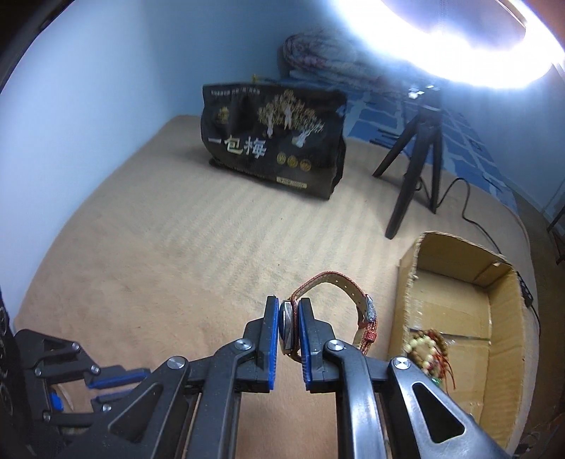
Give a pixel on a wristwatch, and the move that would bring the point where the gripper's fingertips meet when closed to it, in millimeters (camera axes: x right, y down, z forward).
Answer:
[366, 318], offset (48, 8, -9)

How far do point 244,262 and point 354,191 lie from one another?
7.75 inches

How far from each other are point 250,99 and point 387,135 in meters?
0.385

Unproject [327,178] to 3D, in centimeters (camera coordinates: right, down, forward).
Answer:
(5.7, -8.9, 27.4)

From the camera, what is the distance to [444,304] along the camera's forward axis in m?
0.197

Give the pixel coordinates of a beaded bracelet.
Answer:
(427,348)

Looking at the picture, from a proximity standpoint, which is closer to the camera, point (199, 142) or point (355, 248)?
point (355, 248)

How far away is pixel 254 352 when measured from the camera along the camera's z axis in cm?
7.6

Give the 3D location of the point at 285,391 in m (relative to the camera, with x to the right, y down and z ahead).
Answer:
(0.001, 0.134, 0.167)

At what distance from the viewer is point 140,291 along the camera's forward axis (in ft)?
0.743

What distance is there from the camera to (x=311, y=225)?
10.95 inches

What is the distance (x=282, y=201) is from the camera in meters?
0.304

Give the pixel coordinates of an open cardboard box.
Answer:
[501,318]

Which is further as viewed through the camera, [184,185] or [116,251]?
[184,185]

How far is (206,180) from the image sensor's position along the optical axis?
341 mm

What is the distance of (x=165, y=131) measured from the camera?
18.43 inches

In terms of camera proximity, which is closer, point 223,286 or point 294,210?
point 223,286

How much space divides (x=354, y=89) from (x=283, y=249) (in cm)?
88.3

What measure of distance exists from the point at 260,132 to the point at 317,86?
701 millimetres

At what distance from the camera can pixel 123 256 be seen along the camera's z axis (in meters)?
0.257
